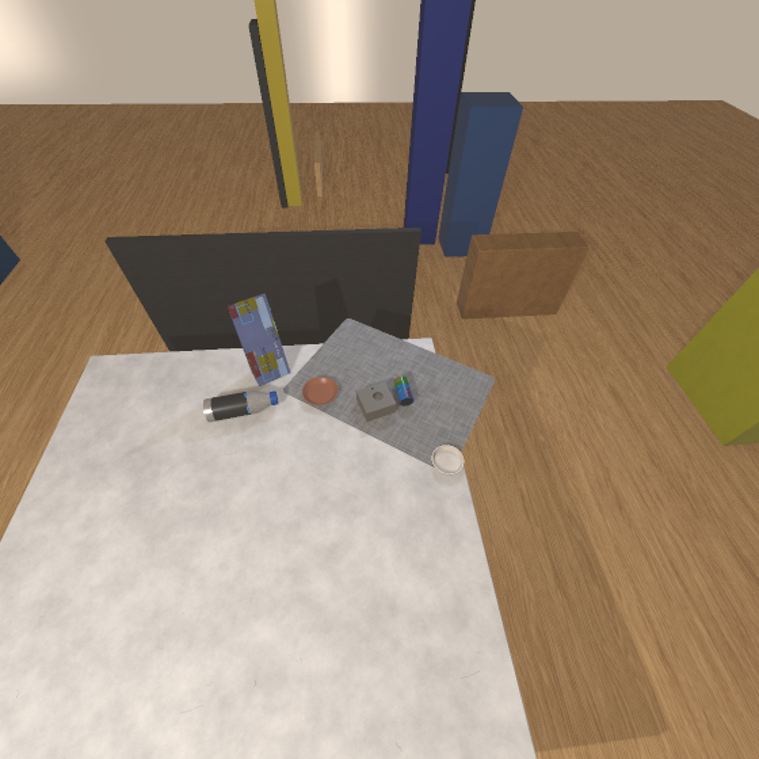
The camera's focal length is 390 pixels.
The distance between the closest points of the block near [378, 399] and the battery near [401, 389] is 1.2 centimeters.
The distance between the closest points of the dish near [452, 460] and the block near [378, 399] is 12.3 centimeters.
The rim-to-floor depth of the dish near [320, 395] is 1.0 centimeters.
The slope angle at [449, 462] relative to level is 0°.
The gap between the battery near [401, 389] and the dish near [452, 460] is 11.9 centimeters.
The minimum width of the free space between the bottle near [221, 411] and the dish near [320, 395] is 5.4 centimeters.
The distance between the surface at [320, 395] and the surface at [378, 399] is 13.4 centimeters.
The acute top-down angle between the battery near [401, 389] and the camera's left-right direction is 79°.
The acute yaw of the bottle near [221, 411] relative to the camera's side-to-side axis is 15°.
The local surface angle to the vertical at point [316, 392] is 88°.
